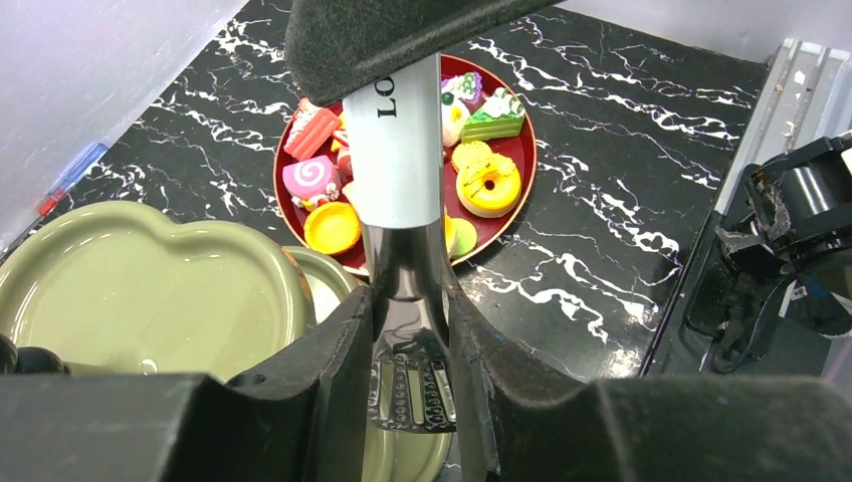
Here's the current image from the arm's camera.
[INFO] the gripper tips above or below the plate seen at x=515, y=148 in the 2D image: below
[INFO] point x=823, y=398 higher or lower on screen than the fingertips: lower
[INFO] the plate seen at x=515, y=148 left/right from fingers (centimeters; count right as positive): +11.6
